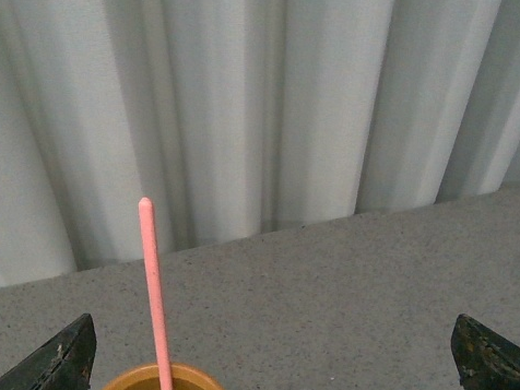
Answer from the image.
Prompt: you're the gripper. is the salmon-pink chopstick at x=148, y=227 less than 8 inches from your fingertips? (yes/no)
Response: Yes.

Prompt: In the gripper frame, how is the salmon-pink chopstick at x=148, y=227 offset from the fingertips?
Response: 2.0 inches to the left, 1.7 inches down, 4.6 inches forward.

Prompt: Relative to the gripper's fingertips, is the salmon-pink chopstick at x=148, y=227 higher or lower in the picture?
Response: Higher.

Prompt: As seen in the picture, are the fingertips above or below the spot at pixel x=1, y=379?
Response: Above.

